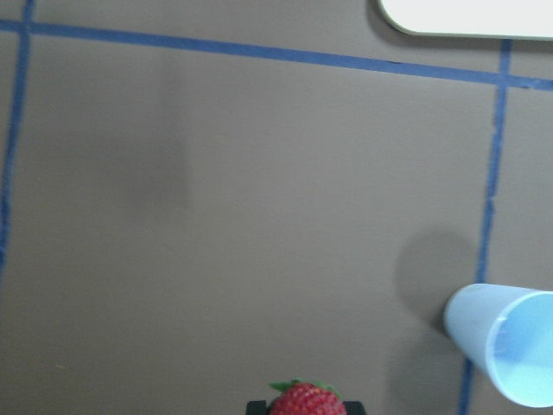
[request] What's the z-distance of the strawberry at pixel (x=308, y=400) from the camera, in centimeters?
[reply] 14.4 centimeters
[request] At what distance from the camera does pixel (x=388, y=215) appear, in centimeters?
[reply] 34.1 centimeters
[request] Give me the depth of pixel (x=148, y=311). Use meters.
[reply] 0.329 meters
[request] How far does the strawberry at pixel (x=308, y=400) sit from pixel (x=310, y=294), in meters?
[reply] 0.194 meters
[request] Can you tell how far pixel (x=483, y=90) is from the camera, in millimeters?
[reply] 344 millimeters
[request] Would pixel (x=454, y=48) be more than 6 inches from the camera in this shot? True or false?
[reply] true
